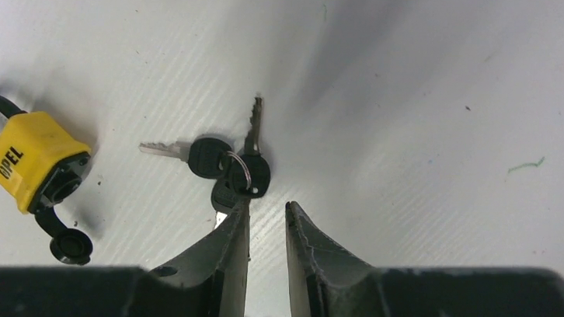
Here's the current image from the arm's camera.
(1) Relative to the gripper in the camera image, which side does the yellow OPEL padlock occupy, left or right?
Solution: left
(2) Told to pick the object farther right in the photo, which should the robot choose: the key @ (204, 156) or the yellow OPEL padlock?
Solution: the key
